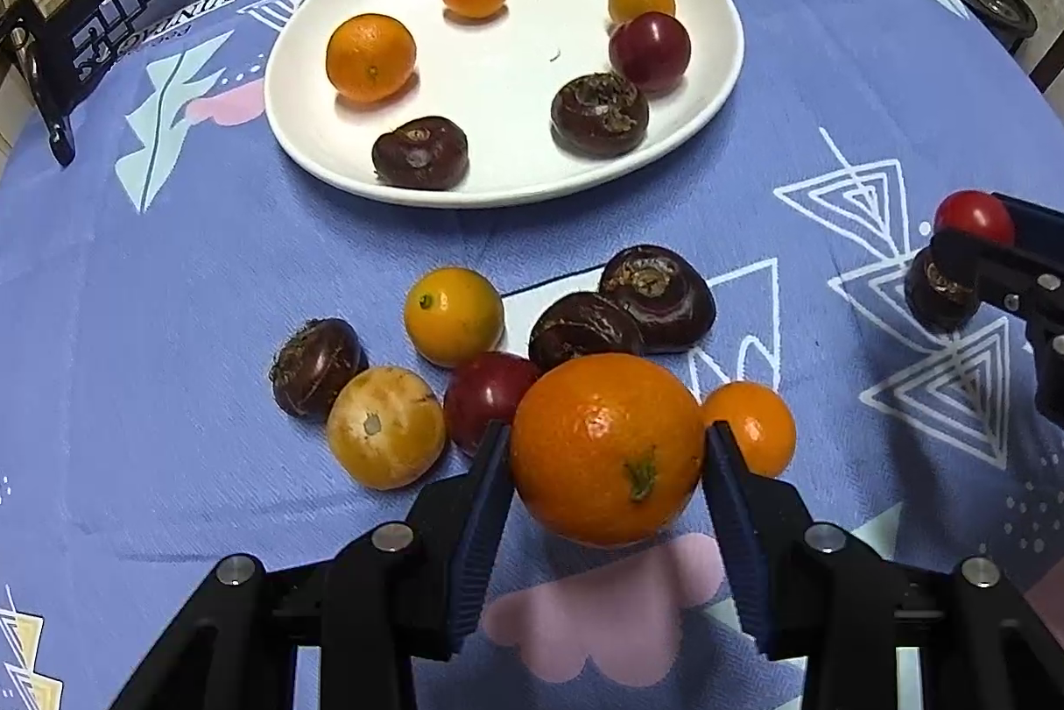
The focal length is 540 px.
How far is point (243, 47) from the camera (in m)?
0.284
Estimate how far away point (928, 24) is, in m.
0.315
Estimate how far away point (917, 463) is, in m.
0.189
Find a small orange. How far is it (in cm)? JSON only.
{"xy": [606, 432], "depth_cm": 10.1}
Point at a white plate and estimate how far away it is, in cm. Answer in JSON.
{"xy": [494, 76], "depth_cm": 26.0}
